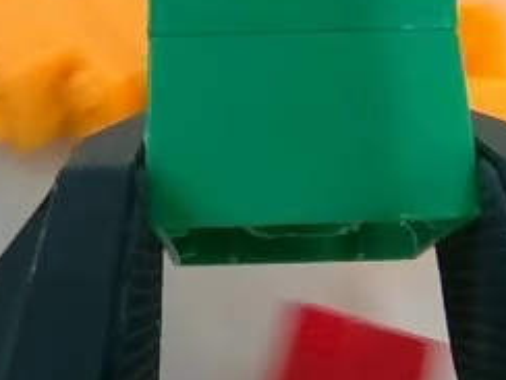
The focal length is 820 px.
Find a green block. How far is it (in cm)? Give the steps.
Location: (305, 73)
Endpoints: (149, 62), (462, 54)
Size in the image = √((462 - 149)² + (62 - 54)²) = 313 px
Physical size ≈ 3.2 cm
Depth = focal length · physical size / size in the image = 820 · 3.2 / 313 = 8.4 cm
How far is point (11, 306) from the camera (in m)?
0.065
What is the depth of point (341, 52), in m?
0.084
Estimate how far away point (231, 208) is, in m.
0.079
